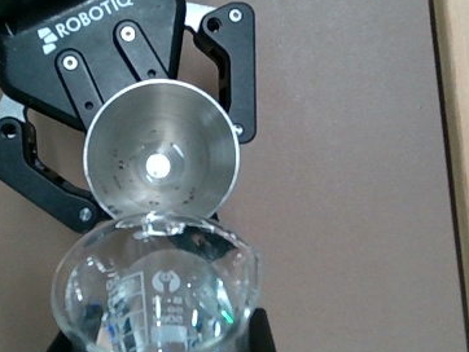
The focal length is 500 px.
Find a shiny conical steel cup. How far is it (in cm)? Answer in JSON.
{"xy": [160, 146], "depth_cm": 16.8}
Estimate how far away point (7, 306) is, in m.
0.310
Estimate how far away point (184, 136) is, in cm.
16.6
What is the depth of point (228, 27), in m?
0.180
